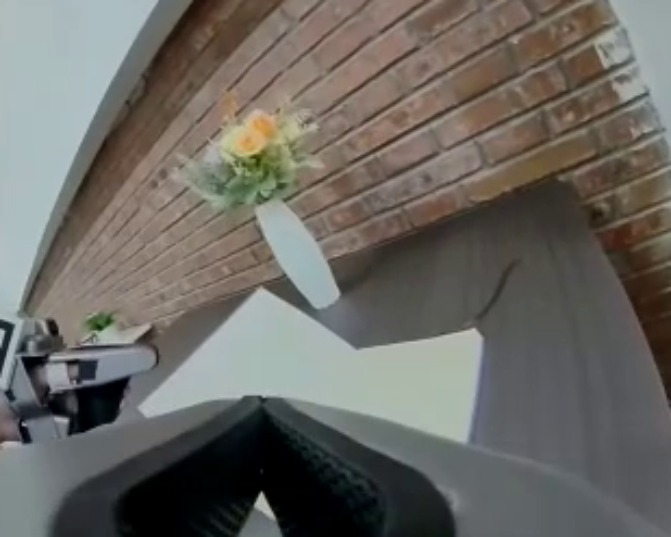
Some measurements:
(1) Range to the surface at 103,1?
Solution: 19 inches
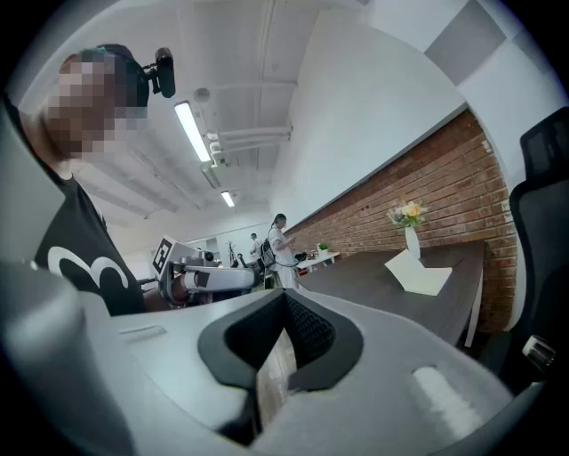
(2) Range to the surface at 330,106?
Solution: 41 inches
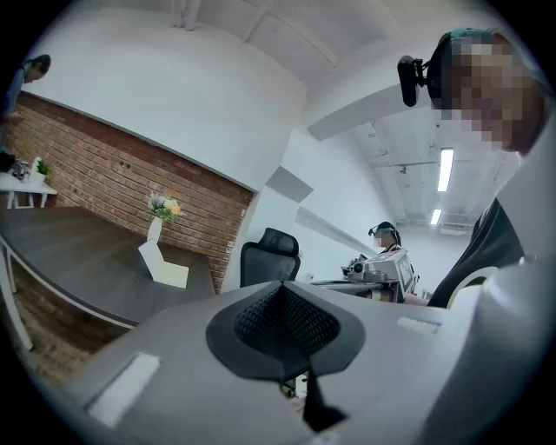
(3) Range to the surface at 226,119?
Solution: 34 inches
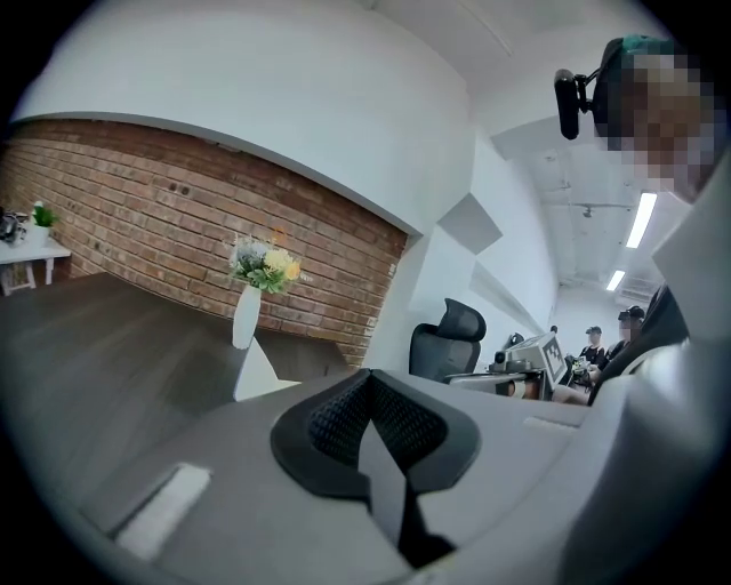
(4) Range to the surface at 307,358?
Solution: 24 inches
